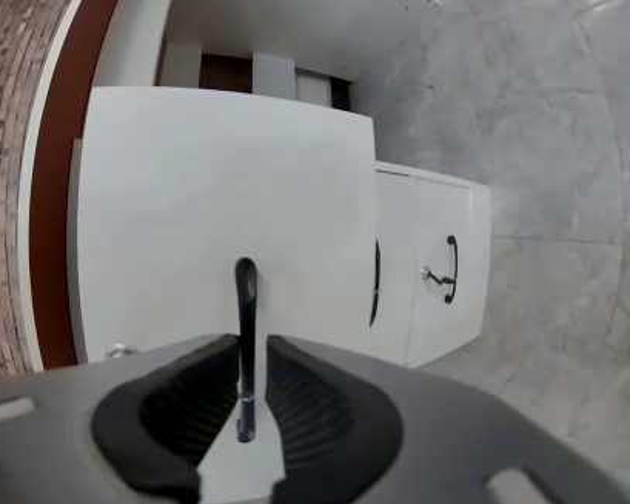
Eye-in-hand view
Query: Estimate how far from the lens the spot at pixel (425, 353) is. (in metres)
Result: 0.417m.
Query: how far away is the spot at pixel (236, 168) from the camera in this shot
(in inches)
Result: 4.3in.
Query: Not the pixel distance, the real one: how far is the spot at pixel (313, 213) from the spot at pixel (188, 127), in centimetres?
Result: 8.4cm.
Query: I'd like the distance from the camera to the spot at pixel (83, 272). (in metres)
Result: 0.080m.
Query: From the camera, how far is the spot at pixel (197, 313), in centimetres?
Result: 11.2cm.
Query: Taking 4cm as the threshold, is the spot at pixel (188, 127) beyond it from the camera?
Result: Yes.
